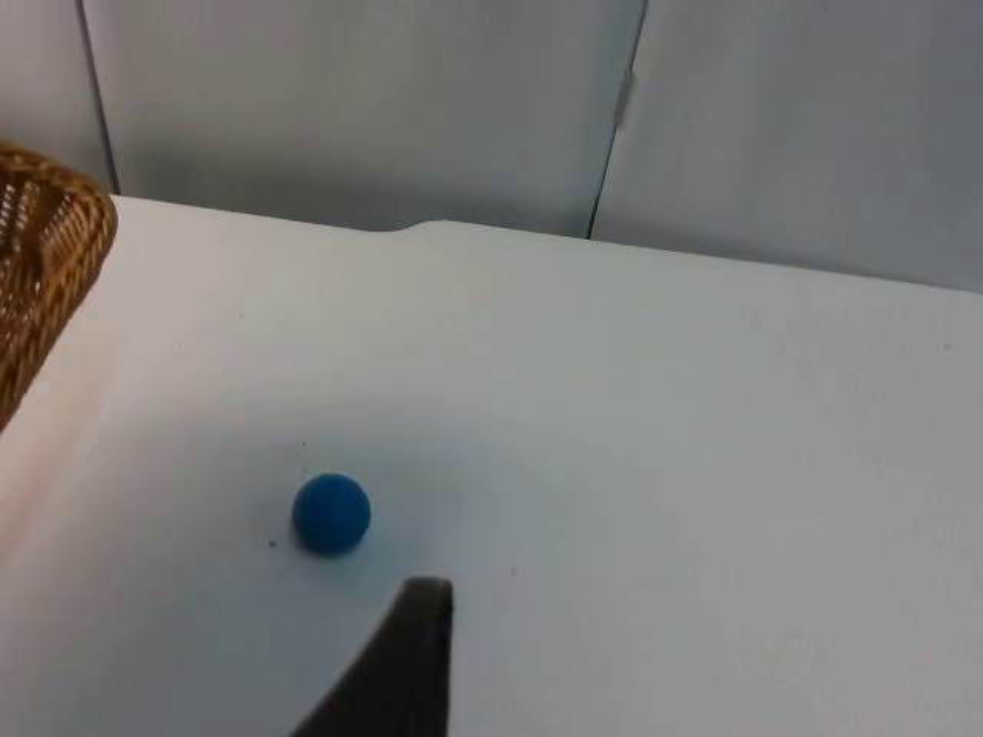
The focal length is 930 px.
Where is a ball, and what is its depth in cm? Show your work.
Location: (330, 515)
Edge pixels: (330, 473), (330, 558)
Apparent size = 558 - 473 = 85 px
True size ≈ 4.7 cm
Depth = focal length × true size / apparent size = 930 × 4.7 / 85 = 51.4 cm
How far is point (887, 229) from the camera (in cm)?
80.3
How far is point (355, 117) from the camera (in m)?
0.748
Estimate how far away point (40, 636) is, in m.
0.472
